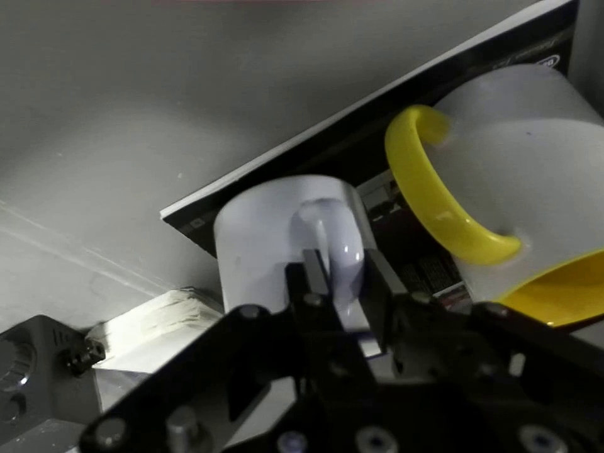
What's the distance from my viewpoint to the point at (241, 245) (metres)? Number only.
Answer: 0.189
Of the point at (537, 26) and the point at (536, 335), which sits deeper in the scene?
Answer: point at (537, 26)
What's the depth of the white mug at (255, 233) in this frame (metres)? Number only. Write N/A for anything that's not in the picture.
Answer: 0.187
